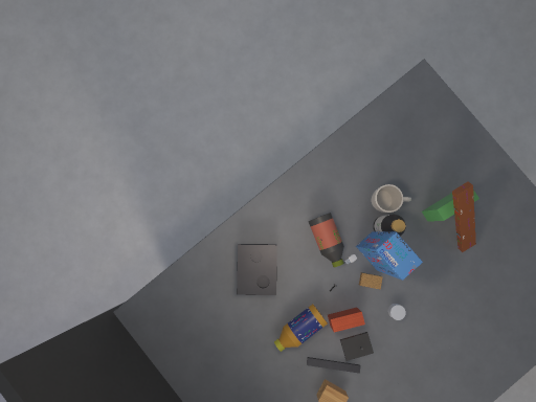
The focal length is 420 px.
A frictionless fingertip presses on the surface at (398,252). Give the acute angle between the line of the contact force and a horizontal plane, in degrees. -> 90
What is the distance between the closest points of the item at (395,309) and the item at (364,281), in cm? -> 5.2
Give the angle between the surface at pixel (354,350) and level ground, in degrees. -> 0
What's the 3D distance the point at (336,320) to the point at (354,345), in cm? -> 10.5
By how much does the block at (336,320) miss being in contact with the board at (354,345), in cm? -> 3.5
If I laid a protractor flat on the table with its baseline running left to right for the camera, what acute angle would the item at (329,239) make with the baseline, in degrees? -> 69
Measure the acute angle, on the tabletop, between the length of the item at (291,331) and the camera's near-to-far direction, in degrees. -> 56
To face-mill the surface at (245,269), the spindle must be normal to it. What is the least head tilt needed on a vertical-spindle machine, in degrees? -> 0
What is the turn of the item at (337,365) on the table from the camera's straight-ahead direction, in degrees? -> 79
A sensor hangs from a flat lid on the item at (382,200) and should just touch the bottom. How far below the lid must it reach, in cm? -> 6.5
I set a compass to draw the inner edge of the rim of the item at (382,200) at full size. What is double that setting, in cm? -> 6.4
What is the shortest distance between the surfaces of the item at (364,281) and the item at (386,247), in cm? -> 1.2
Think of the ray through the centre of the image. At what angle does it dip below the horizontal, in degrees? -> 86
